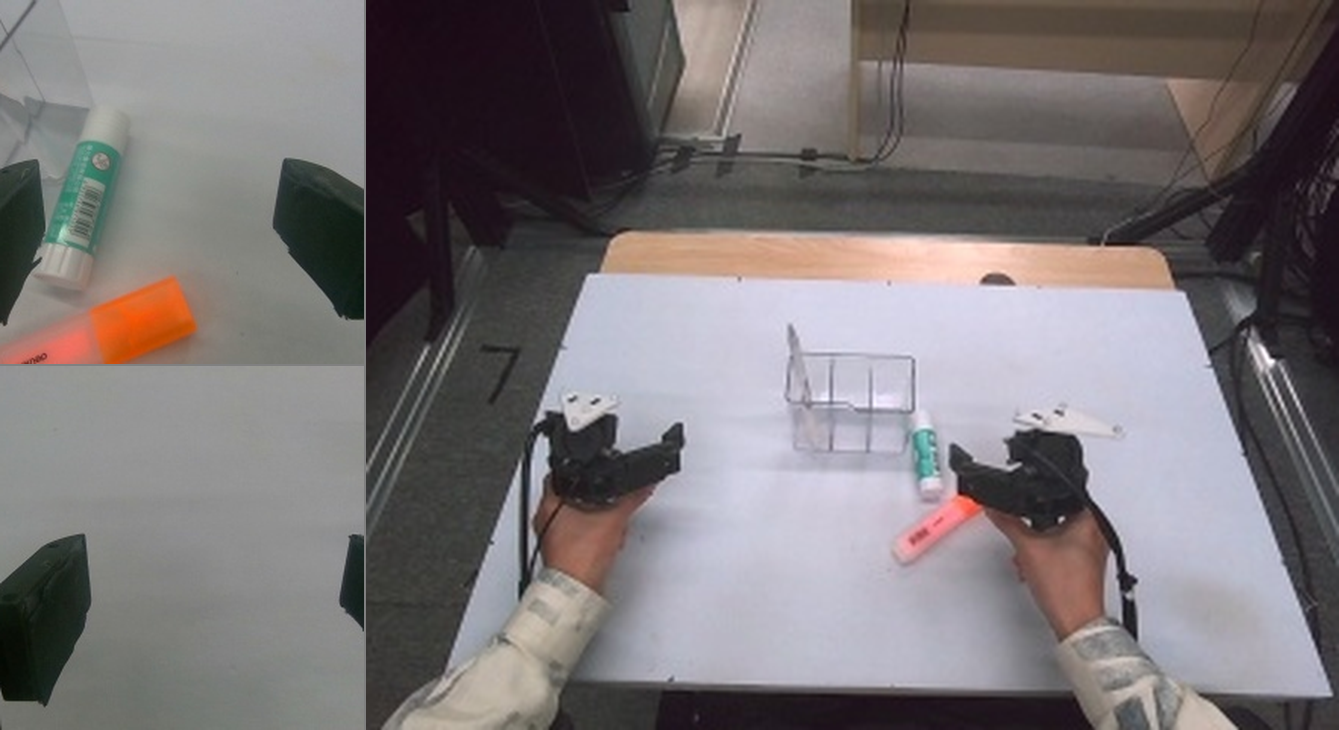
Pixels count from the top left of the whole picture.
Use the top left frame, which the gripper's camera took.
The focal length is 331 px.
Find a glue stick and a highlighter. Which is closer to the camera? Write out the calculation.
Glue stick: pixel (85, 199), depth ≈ 15.6 cm
Highlighter: pixel (118, 325), depth ≈ 13.2 cm
Depths: 13.2 < 15.6
Closer: highlighter
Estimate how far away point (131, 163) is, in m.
0.192
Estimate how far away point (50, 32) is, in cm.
14.8
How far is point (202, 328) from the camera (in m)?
0.142
